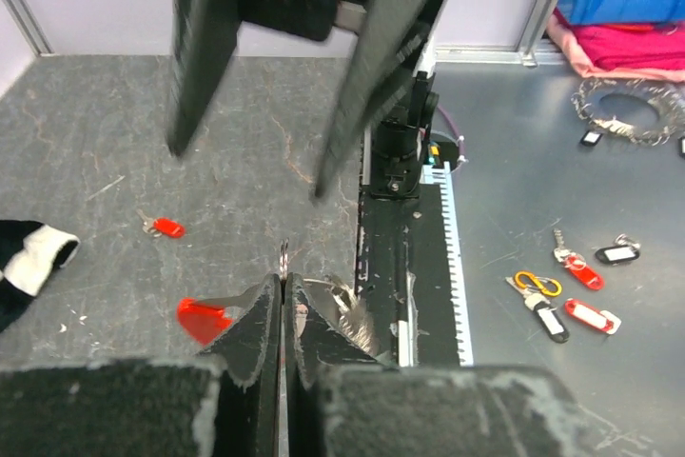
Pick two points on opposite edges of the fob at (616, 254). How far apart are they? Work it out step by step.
Physical span ≈ 5.2 cm
Edge pixels: (596, 258), (638, 251)
Span in the image = √((638 − 596)² + (258 − 251)²) = 43 px
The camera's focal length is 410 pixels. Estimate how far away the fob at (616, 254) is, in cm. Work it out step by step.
Depth = focal length × physical span / span in the image = 410 × 5.2 / 43 = 49.6 cm
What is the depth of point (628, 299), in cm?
47.4
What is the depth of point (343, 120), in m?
0.129
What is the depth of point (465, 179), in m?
0.601
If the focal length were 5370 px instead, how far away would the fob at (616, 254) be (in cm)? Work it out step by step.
Depth = focal length × physical span / span in the image = 5370 × 5.2 / 43 = 649.4 cm
